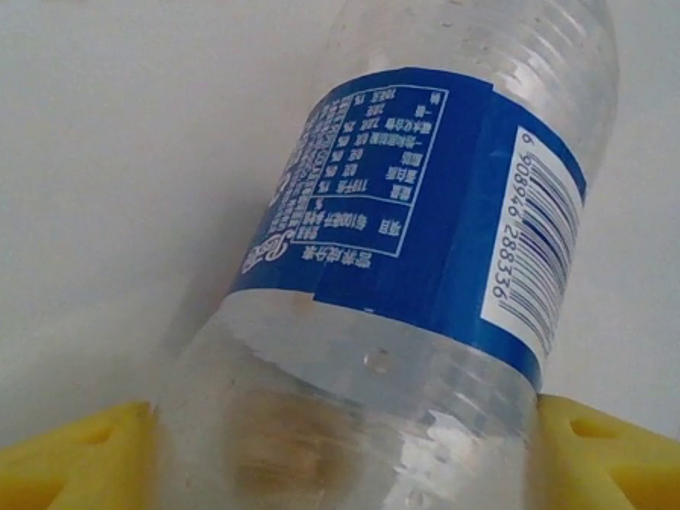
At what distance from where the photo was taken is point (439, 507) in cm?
7.1

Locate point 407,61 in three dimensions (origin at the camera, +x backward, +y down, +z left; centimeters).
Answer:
(-9.3, -3.1, -1.1)

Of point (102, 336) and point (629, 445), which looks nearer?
point (629, 445)

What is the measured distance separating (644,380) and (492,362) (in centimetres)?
12.2

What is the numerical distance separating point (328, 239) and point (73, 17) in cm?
9.2

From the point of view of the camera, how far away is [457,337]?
0.079 m

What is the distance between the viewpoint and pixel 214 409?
7.8 centimetres

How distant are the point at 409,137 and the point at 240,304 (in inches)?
1.36

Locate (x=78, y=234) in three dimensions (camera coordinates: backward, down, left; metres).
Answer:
(-0.122, -0.004, 0.054)

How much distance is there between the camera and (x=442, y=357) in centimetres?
7.7

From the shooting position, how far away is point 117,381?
0.392 ft

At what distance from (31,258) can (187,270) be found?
31mm

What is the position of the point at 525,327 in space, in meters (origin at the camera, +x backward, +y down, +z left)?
(-0.085, 0.010, -0.026)

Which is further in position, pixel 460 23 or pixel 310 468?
pixel 460 23

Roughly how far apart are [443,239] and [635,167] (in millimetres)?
146

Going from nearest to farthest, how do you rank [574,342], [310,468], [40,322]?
[310,468] < [40,322] < [574,342]

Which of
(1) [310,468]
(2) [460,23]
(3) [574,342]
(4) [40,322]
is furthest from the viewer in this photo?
(3) [574,342]

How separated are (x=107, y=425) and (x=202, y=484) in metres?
0.018

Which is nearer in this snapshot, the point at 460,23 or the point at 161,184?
the point at 460,23

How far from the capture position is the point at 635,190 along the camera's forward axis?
0.641 ft

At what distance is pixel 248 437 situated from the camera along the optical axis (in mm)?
74

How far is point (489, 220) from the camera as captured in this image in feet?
0.276

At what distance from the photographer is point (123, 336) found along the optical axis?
0.122 meters
